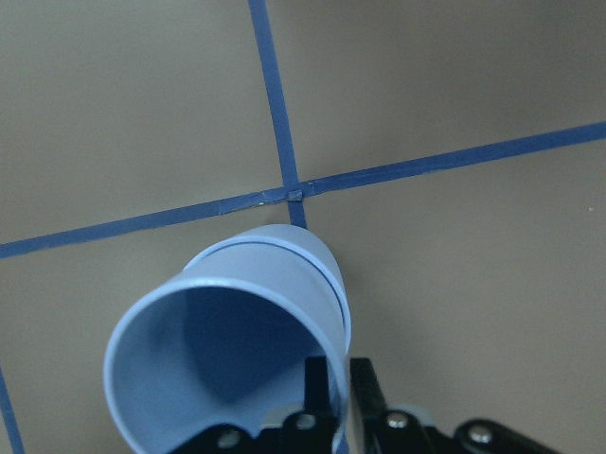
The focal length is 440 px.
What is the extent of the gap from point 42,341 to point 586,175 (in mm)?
380

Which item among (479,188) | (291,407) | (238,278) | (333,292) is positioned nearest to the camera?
(291,407)

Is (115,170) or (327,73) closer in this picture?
(327,73)

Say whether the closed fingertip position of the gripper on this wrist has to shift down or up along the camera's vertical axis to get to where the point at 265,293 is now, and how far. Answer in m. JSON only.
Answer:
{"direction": "up", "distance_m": 0.035}

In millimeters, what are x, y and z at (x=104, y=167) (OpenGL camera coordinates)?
(-134, 40, -294)

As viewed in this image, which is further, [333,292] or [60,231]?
[60,231]

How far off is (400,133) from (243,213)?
0.112 meters

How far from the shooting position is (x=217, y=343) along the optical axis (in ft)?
0.692

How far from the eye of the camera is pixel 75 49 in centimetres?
28.6

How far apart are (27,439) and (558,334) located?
382mm

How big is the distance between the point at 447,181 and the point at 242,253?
5.74 inches

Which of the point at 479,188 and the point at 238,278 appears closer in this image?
the point at 238,278

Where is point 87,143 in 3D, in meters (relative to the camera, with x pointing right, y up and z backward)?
(-0.145, 0.056, -0.293)

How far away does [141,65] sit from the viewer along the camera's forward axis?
0.930 ft

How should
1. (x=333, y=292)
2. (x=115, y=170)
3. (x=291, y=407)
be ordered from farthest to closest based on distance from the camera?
(x=115, y=170), (x=333, y=292), (x=291, y=407)

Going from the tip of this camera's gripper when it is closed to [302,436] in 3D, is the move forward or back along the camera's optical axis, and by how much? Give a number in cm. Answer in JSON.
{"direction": "back", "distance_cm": 5.3}

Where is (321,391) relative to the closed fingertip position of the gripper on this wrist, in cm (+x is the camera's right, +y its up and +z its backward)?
(-0.7, 0.8, 2.8)

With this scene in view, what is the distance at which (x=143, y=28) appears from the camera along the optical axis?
0.920 feet

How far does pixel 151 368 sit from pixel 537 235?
0.233m

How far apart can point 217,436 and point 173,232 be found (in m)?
0.208

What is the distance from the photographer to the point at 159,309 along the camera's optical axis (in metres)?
0.170

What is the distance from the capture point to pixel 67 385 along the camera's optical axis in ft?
1.042

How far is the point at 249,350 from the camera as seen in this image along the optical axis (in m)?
0.220

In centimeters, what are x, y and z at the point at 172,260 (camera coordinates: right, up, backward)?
(-8.9, -2.3, -29.8)

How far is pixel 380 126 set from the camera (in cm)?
27.4

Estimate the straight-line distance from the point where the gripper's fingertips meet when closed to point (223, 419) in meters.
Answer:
0.052

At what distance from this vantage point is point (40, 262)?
30.8 centimetres
